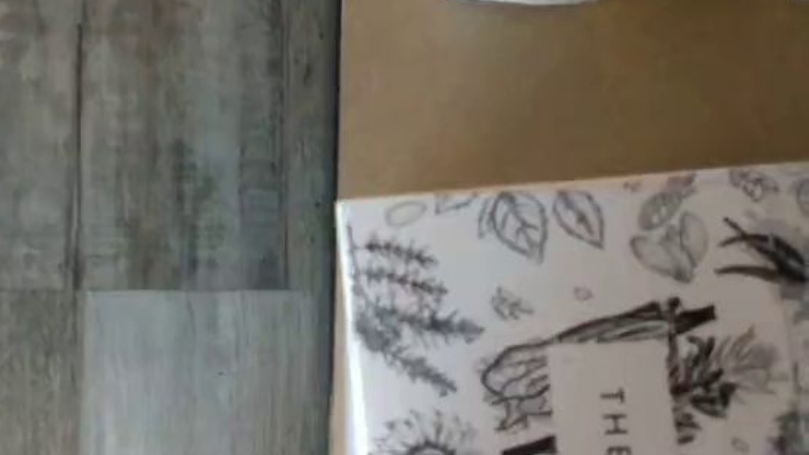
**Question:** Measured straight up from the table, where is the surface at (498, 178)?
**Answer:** approx. 0.0 cm

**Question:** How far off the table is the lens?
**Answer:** approx. 29.8 cm

